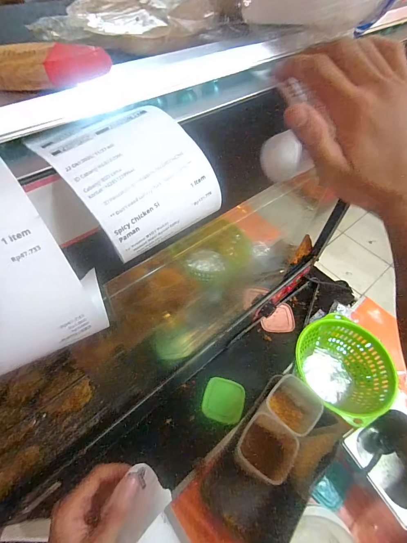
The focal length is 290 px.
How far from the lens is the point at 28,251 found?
13.6cm

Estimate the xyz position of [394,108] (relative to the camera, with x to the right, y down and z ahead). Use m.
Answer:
(0.134, -0.115, 0.205)

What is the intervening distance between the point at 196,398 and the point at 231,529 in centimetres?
24.9

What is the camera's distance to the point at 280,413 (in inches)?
25.14

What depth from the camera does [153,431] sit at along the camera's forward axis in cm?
65.7

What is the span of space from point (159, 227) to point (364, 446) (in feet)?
2.504

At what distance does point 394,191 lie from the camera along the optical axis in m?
0.221

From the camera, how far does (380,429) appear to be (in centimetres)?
68.7

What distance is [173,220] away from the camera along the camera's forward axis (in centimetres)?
18.4

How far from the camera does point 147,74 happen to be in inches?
8.15

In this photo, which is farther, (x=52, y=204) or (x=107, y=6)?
(x=107, y=6)

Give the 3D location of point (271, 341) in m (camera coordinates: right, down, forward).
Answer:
(0.185, 0.189, 0.792)

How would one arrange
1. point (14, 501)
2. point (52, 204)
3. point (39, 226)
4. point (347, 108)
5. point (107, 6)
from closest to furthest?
point (39, 226) < point (52, 204) < point (347, 108) < point (107, 6) < point (14, 501)

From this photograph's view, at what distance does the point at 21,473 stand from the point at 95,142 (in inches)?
21.93

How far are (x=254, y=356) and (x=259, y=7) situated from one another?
70.9 cm

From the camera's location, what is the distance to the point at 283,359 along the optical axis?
0.781m

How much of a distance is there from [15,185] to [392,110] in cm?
24.3

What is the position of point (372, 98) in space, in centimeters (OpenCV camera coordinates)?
(11.7, -12.0, 20.2)

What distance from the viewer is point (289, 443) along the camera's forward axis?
1.725 feet

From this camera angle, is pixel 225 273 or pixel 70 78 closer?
pixel 70 78

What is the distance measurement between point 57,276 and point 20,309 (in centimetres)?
2.3

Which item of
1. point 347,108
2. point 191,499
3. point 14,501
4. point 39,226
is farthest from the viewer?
point 191,499

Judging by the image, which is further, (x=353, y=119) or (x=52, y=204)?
(x=353, y=119)
